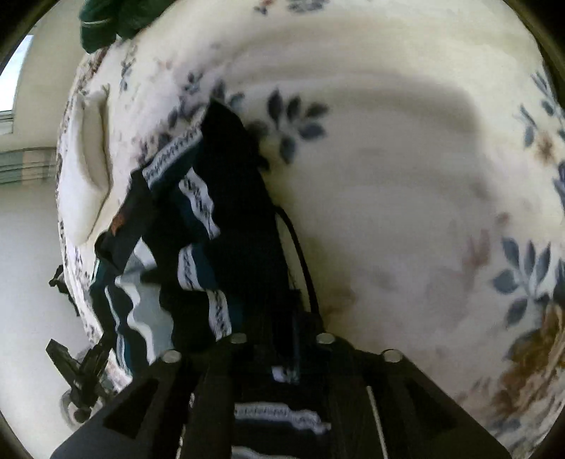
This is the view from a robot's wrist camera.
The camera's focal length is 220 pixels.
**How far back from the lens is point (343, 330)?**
0.140 meters

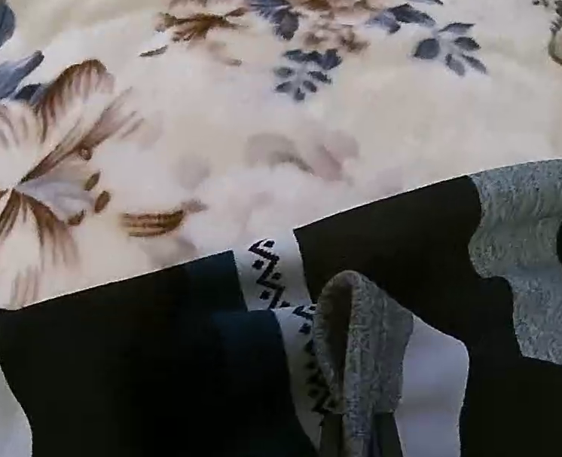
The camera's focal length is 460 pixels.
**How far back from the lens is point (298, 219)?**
0.196 meters

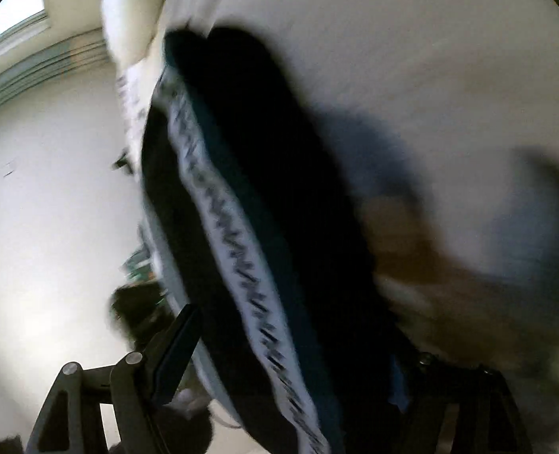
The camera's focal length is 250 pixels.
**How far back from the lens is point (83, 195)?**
1.466 meters

